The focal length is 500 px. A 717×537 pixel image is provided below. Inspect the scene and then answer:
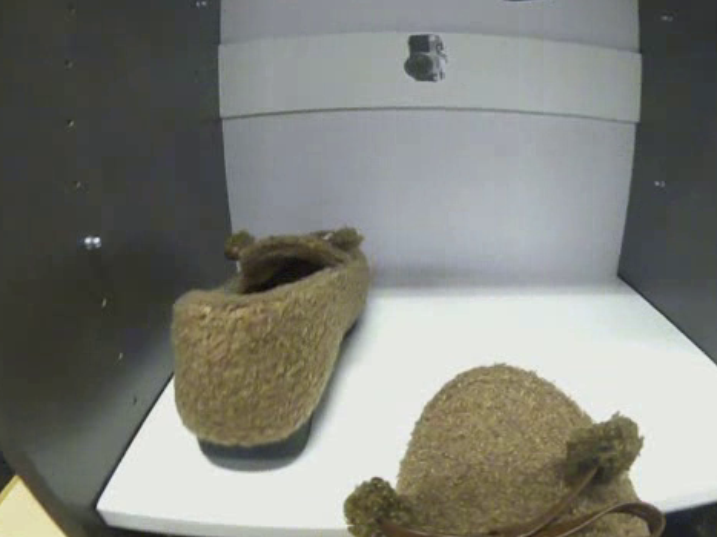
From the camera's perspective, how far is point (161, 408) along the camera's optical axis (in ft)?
0.790

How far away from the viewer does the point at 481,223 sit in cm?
40.8

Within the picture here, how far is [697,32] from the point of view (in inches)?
9.85

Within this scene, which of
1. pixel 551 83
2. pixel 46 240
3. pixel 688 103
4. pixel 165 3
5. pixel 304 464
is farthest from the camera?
pixel 551 83

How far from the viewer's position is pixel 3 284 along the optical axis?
13.5 cm

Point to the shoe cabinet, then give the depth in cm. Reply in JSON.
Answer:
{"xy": [60, 224], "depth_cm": 17.2}

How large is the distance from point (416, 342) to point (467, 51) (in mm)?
260

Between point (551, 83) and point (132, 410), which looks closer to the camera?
point (132, 410)

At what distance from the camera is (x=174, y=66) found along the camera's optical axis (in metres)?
0.276

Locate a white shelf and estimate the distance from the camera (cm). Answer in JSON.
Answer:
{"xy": [581, 376], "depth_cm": 25.8}

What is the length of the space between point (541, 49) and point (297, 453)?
0.372m

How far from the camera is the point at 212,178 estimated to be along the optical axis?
0.366 meters

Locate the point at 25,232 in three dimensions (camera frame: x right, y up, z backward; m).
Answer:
(-0.117, 0.019, -0.149)

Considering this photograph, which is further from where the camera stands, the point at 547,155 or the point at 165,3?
the point at 547,155

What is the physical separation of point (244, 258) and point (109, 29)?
16.4 cm

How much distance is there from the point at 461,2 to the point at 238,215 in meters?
0.271

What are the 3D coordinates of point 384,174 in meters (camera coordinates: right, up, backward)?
(0.019, 0.087, -0.396)

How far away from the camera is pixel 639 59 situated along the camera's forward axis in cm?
34.2

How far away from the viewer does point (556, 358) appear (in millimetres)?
281
